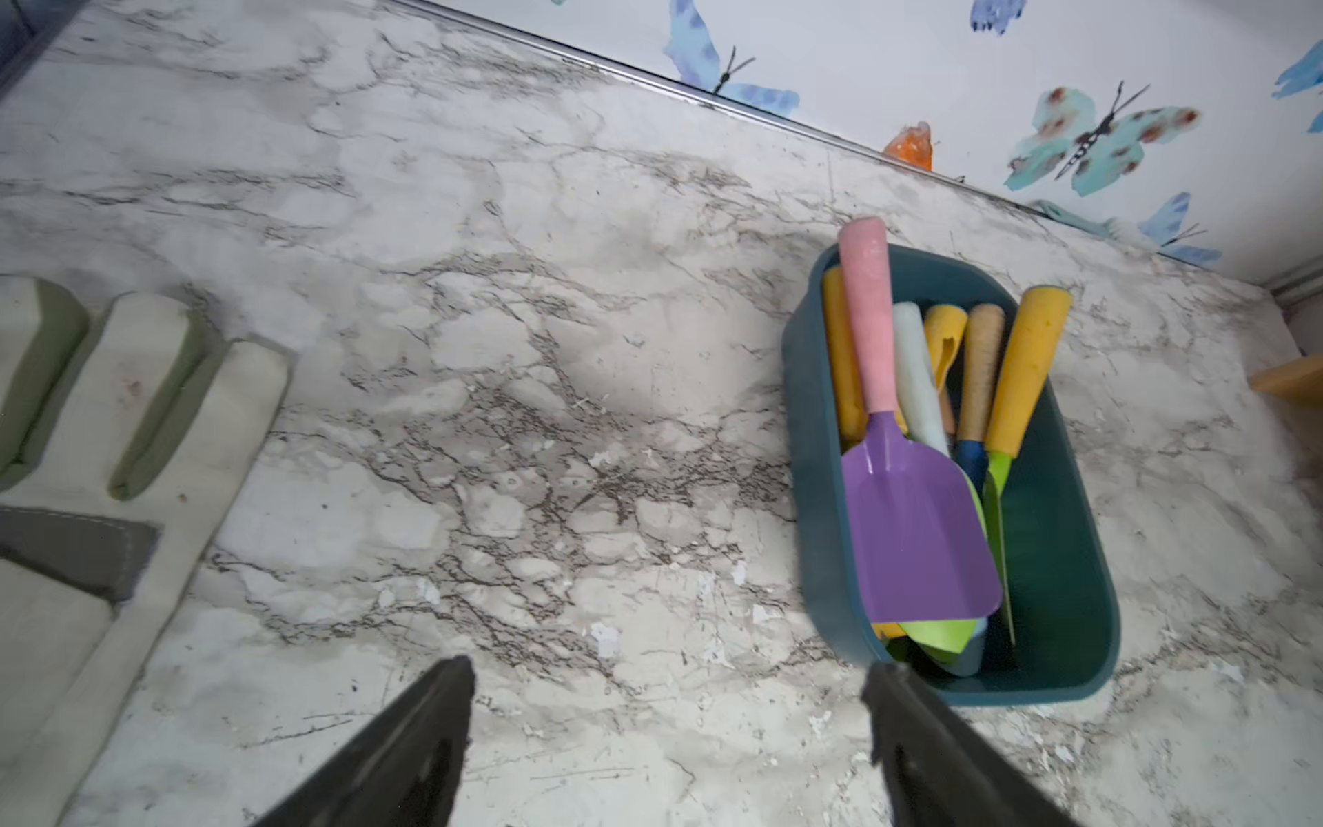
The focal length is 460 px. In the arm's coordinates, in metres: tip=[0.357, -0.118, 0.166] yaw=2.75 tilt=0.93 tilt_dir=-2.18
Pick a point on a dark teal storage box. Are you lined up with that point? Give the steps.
Dark teal storage box: at (1058, 664)
Spot straight below the gripper: (581, 663)
Offset right in the image ≈ 0.244 m
Offset up in the image ≈ -0.003 m
Image right, in the arm's axes = (cos(yaw), sin(yaw)) = (cos(2.75), sin(2.75)) = (-0.924, 0.382)
Image up, in the arm's axes = (-sin(yaw), cos(yaw)) = (-0.382, -0.924)
Move = offset right · image right + offset up · image up = 0.244 · (-0.924, 0.382) + (-0.003) · (-0.382, -0.924) = (-0.224, 0.096) m
New position = tip + move = (0.357, -0.118) + (-0.224, 0.096) = (0.133, -0.022) m
Length of the move = √((-0.224)² + 0.096²) = 0.244 m
Lined up (within 0.02 m)? 0.244 ≥ 0.02, so no
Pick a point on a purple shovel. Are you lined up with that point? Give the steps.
Purple shovel: at (925, 566)
Spot straight below the gripper: (581, 663)
Offset right in the image ≈ 0.168 m
Offset up in the image ≈ 0.041 m
Image right, in the arm's axes = (cos(yaw), sin(yaw)) = (cos(2.75), sin(2.75)) = (-0.924, 0.382)
Image up, in the arm's axes = (-sin(yaw), cos(yaw)) = (-0.382, -0.924)
Move = offset right · image right + offset up · image up = 0.168 · (-0.924, 0.382) + 0.041 · (-0.382, -0.924) = (-0.171, 0.026) m
New position = tip + move = (0.357, -0.118) + (-0.171, 0.026) = (0.186, -0.092) m
Length of the move = √((-0.171)² + 0.026²) = 0.173 m
Lined up (within 0.02 m)? 0.173 ≥ 0.02, so no
